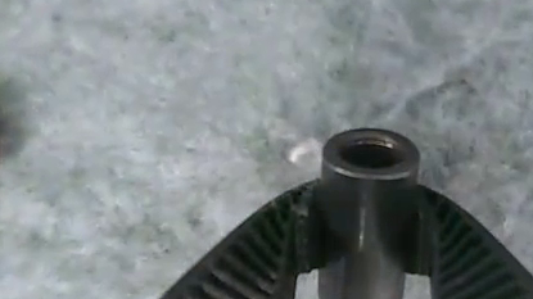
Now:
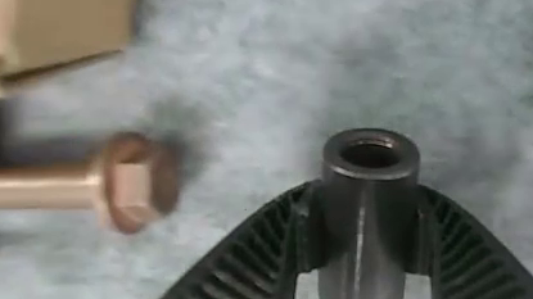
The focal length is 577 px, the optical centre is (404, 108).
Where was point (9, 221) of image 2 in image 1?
out of view
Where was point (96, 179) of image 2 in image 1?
out of view
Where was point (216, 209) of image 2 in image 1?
[37, 183]
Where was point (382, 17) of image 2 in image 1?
out of view
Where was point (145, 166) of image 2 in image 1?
out of view
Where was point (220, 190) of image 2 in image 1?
[40, 164]
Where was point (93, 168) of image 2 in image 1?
out of view
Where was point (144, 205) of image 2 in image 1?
out of view
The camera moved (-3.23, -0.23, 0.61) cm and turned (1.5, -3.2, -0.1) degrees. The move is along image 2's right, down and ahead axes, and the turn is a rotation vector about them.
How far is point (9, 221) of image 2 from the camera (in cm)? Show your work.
In image 1: out of view, so can't triangulate
Depth ≈ 12.6 cm
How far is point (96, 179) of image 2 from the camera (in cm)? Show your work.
In image 1: out of view, so can't triangulate
Depth ≈ 10.7 cm
